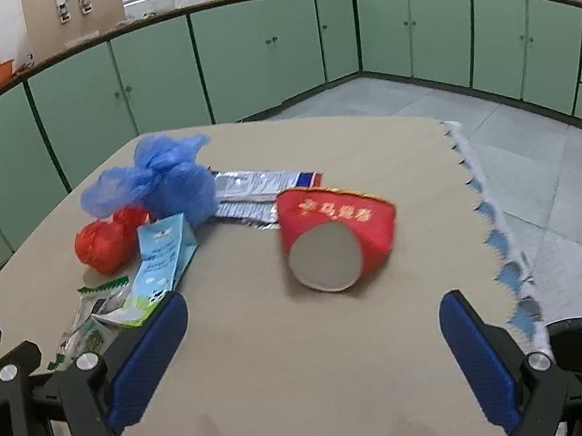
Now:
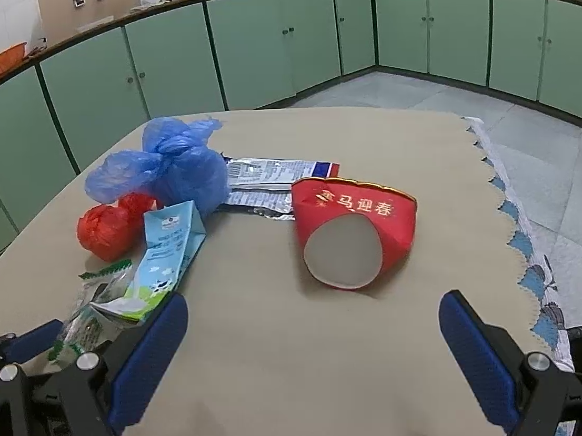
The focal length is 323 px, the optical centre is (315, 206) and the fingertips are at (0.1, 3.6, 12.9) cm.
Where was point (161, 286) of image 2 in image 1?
[157, 295]
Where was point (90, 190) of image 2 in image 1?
[86, 206]
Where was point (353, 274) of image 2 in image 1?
[336, 277]
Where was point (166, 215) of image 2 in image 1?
[158, 229]
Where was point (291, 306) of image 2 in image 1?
[280, 311]
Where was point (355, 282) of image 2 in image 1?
[338, 284]
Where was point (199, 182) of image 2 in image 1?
[189, 195]
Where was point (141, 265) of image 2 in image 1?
[138, 277]
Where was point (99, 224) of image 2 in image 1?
[95, 239]
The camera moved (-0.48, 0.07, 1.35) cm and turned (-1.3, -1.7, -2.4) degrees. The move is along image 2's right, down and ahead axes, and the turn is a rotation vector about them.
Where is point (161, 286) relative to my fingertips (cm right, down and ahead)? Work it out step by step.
In image 1: (157, 295)
Lens distortion: too large to triangulate
Depth by eye ≈ 18.7 cm
Right of the camera ≈ -9.9 cm
Down from the camera ≈ 5.1 cm
From the fingertips = (right, down, depth) − fingertips = (-9.9, 5.1, 18.7) − (0.1, 3.6, 12.9) = (-10.0, 1.5, 5.8) cm
Would closing now pinch that exact spot? no
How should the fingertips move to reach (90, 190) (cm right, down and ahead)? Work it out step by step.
In image 1: (86, 206)
Lens distortion: too large to triangulate
Depth by eye ≈ 21.6 cm
Right of the camera ≈ -18.3 cm
Down from the camera ≈ -1.4 cm
From the fingertips = (right, down, depth) − fingertips = (-18.3, -1.4, 21.6) − (0.1, 3.6, 12.9) = (-18.4, -5.0, 8.7) cm
Would closing now pinch that exact spot? no
